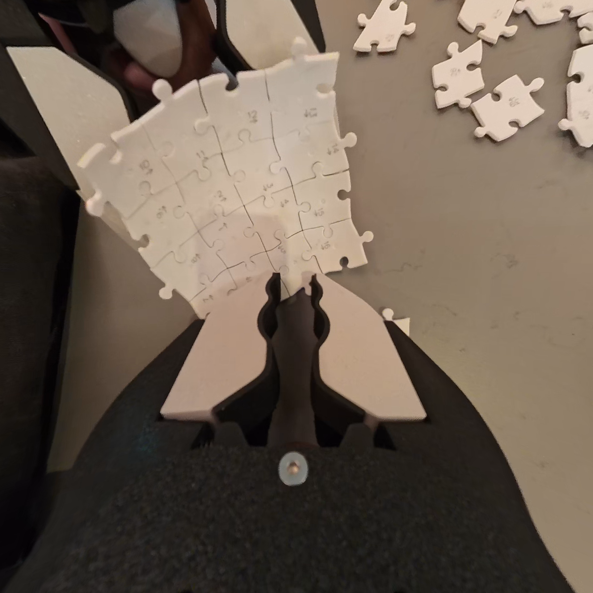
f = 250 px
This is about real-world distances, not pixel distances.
### how far away is the point at (229, 553) from the point at (282, 500)
10 mm

### I want to know how far the point at (38, 346) is from the camera.
a. 144 mm
b. 313 mm
a

### Which is closer to the camera if you compare the point at (128, 370) and the point at (282, 500)?
a. the point at (128, 370)
b. the point at (282, 500)
b

### How much depth separates the point at (229, 553) from the point at (55, 407)?
a. 61 mm
b. 127 mm
c. 30 mm
d. 14 mm
b

### How far is the point at (128, 370) from the point at (38, 346)?
a. 102 mm
b. 48 mm
c. 70 mm
d. 150 mm
b

### what's the real distance the point at (500, 153) to the point at (55, 407)
a. 315 mm
b. 48 mm
c. 90 mm
d. 168 mm
a

### Answer this for the image: the point at (500, 153) closer to the camera than the point at (244, 533)?
a. No
b. Yes
a

